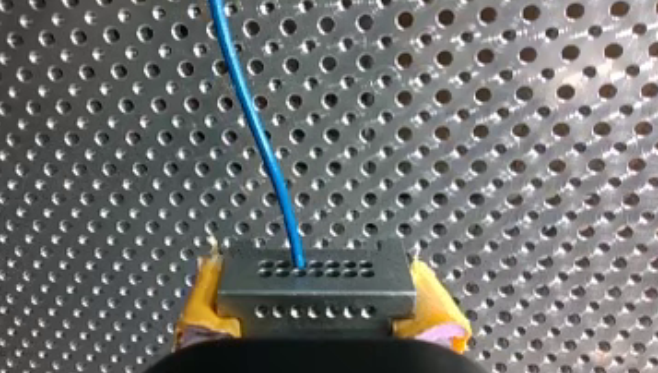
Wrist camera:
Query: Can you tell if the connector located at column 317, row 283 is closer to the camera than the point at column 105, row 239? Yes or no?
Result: yes
